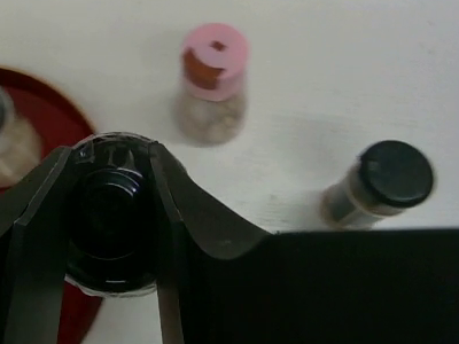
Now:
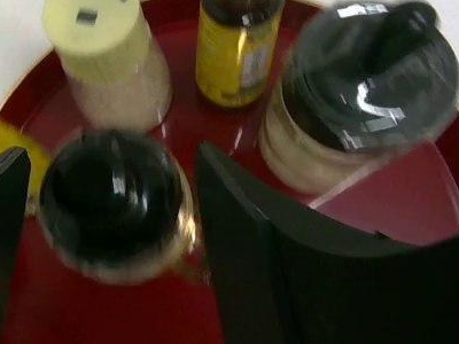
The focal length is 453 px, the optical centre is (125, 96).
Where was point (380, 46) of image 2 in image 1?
out of view
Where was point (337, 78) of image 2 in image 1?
out of view
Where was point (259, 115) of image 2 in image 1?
out of view
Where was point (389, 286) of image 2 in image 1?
on the gripper
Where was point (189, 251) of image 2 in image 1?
out of view
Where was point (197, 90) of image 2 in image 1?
out of view
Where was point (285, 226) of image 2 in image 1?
on the gripper
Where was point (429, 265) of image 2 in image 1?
on the gripper
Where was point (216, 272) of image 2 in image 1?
on the gripper
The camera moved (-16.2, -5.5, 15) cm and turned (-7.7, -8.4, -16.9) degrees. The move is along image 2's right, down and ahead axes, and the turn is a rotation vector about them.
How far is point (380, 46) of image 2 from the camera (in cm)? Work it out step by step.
Same point in image 1: out of view, so can't triangulate
Depth ≈ 15.4 cm
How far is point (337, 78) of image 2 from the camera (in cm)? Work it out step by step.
Same point in image 1: out of view, so can't triangulate
Depth ≈ 17.4 cm
